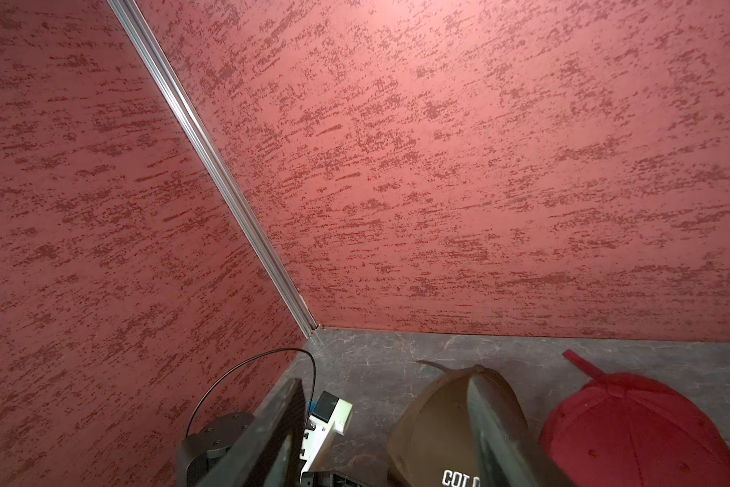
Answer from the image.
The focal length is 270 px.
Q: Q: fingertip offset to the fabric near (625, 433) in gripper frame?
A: 23.5 centimeters to the right, 19.6 centimeters down and 10.3 centimeters forward, gripper frame.
